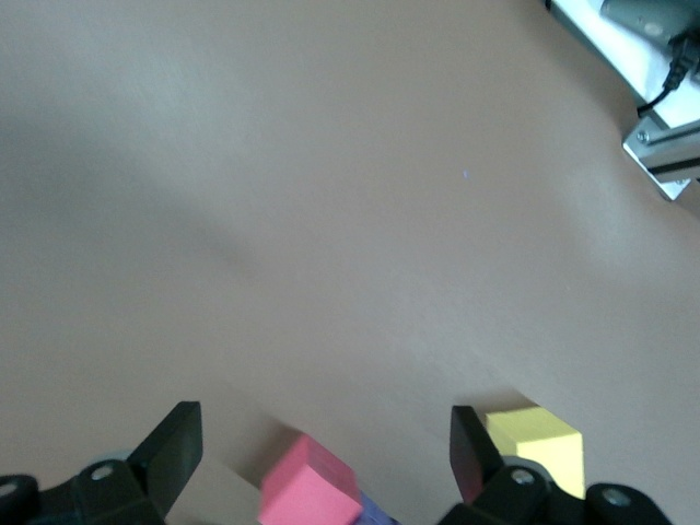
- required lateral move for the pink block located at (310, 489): left
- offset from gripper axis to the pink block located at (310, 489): left 24 mm, then down 128 mm
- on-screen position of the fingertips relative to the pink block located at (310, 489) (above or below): above
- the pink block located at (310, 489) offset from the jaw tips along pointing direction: 158 mm
